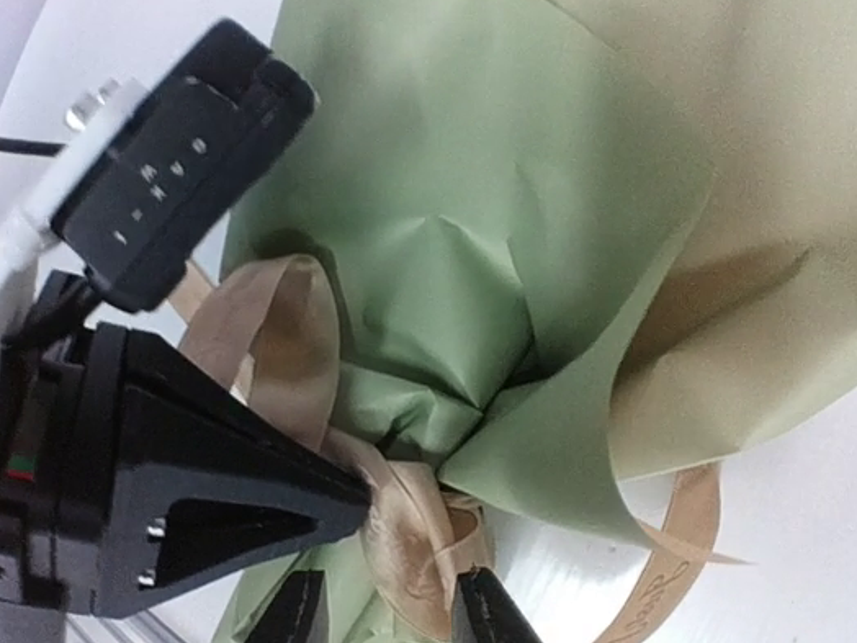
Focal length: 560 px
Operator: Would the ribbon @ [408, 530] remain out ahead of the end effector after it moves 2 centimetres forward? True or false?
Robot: True.
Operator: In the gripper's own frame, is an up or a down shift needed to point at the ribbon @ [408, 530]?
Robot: Down.
